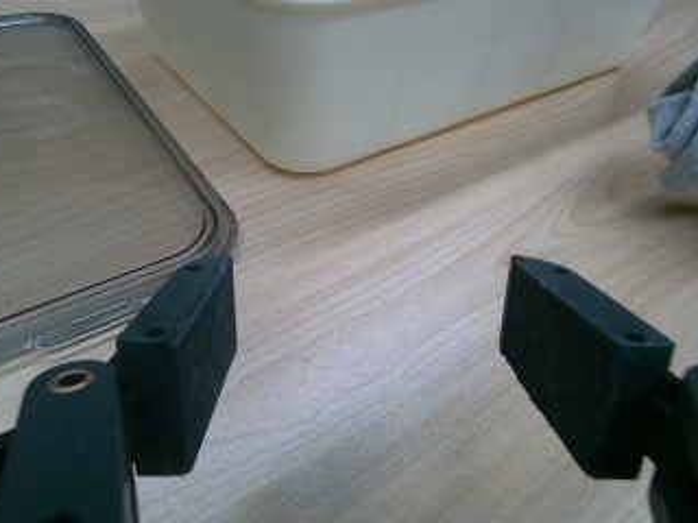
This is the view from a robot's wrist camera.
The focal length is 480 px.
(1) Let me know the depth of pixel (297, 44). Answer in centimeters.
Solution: ~17.0cm
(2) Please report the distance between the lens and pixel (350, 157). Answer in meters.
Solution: ~0.218m
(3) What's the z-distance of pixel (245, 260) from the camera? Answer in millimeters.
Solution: ~177mm
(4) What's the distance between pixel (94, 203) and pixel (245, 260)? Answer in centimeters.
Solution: ~7.2cm
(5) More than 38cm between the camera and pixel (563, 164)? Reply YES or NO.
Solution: NO
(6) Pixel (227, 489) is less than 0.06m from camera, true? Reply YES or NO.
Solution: NO
